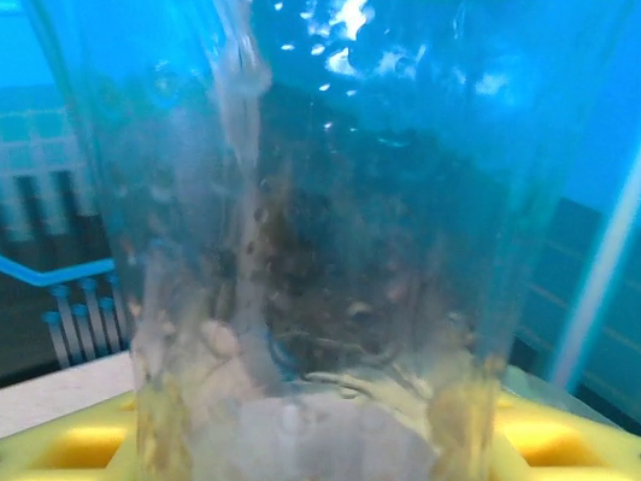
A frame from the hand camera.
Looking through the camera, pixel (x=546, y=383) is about 306 mm away.
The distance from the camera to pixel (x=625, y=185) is 250 mm.
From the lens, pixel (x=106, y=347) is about 716 mm away.
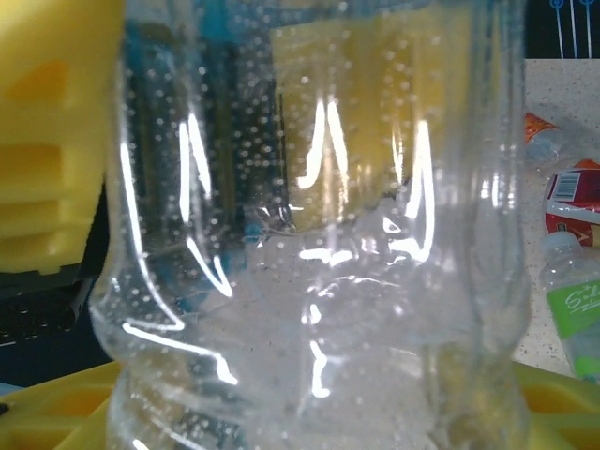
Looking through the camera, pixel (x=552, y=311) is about 308 mm away.
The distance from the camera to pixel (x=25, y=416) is 60 mm.
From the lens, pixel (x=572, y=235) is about 344 mm away.
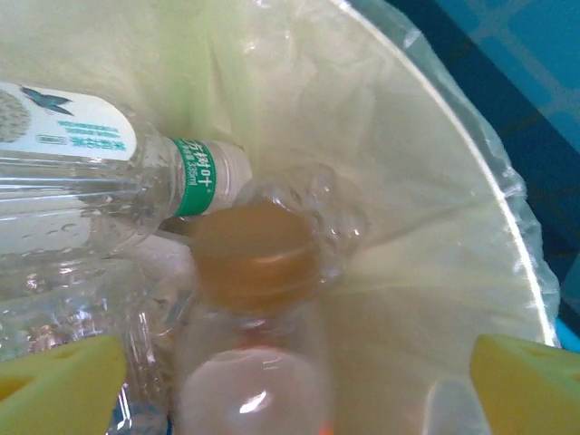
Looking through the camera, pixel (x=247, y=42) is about 121 mm away.
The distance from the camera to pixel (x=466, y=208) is 120 mm.
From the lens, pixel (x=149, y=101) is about 152 mm away.
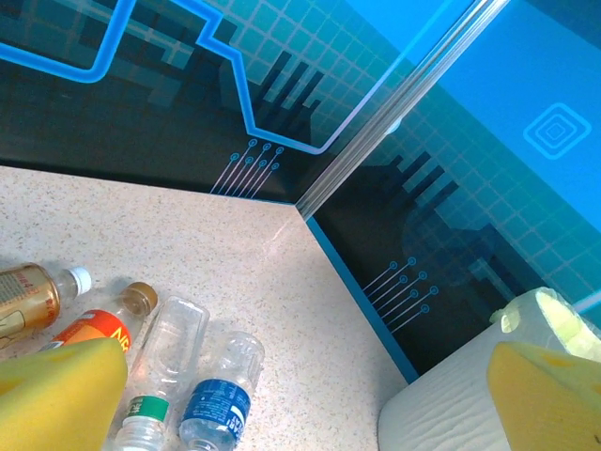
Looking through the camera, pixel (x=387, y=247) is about 806 mm away.
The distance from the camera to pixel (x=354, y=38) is 611 mm.
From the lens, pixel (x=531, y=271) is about 628 mm away.
